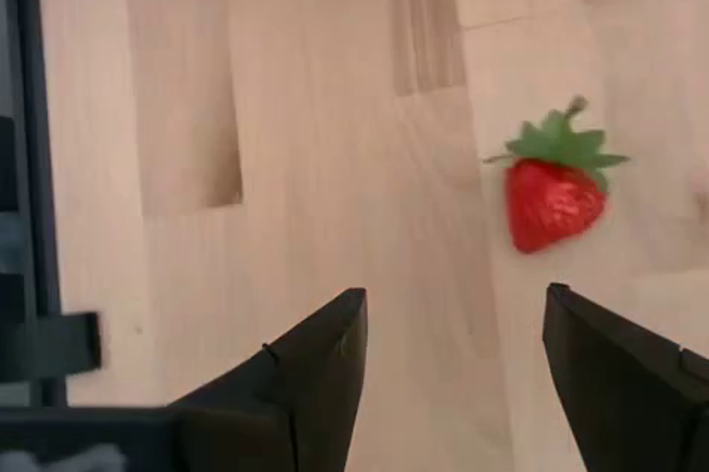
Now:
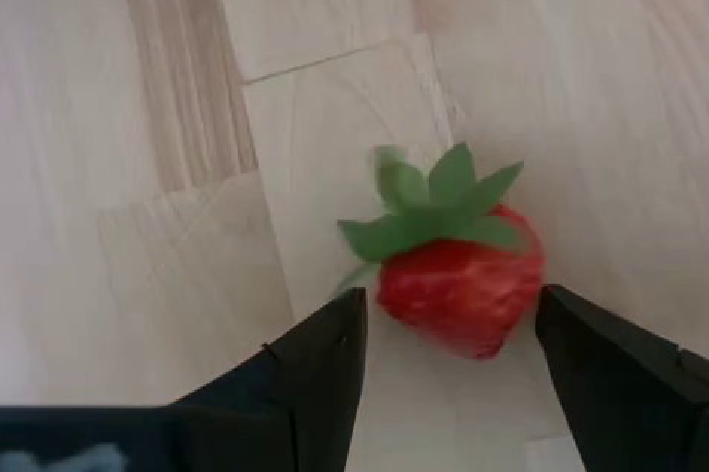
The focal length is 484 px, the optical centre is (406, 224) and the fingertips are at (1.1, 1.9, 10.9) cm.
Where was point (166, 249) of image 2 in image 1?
[396, 133]
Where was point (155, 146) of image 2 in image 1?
[396, 65]
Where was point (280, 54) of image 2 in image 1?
[488, 12]
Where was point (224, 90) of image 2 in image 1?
[447, 32]
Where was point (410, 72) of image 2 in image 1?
[576, 29]
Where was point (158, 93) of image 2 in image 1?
[402, 30]
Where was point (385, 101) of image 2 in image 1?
[557, 47]
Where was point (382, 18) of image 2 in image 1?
out of view
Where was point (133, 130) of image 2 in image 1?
[381, 54]
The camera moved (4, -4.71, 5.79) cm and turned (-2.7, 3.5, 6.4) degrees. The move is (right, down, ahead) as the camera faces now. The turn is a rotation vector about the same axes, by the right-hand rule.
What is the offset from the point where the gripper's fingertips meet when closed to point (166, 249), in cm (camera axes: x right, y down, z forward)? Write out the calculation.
Match in image 1: (396, 133)
Lens distortion: small
With the camera's turn undone = (396, 133) rotated by (2.7, -3.5, -6.4) degrees = (355, 112)
Parallax in x = 355 - 166 = 189 px
Pixels from centre = 355 - 406 = -51 px
Depth = (focal length * move right - pixels from centre * move ahead) / parallax = (484 * 4 - (-51) * 5.79) / 189 = (1936 - (-295.29)) / 189 = 2231.29 / 189 = 11.8 cm
Right of the camera = (x - centre x) * depth / focal length = (166 - 406) * 11.8 / 484 = -5.9 cm
Down from the camera = (y - centre y) * depth / focal length = (249 - 224) * 11.8 / 484 = 0.6 cm
Offset = (right, down, depth) - fingertips = (-5.9, 0.6, 11.8) - (1.1, 1.9, 10.9) = (-7.0, -1.3, 0.9) cm
Between the fingers? no
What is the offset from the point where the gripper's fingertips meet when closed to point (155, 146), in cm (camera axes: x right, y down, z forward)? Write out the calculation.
Match in image 1: (396, 65)
Lens distortion: small
With the camera's turn undone = (396, 65) rotated by (2.7, -3.5, -6.4) degrees = (347, 42)
Parallax in x = 347 - 155 = 192 px
Pixels from centre = 347 - 406 = -59 px
Depth = (focal length * move right - pixels from centre * move ahead) / parallax = (484 * 4 - (-59) * 5.79) / 192 = (1936 - (-341.61)) / 192 = 2277.61 / 192 = 11.9 cm
Right of the camera = (x - centre x) * depth / focal length = (155 - 406) * 11.9 / 484 = -6.2 cm
Down from the camera = (y - centre y) * depth / focal length = (146 - 224) * 11.9 / 484 = -1.9 cm
Offset = (right, down, depth) - fingertips = (-6.2, -1.9, 11.9) - (1.1, 1.9, 10.9) = (-7.3, -3.8, 1.0) cm
Between the fingers? no
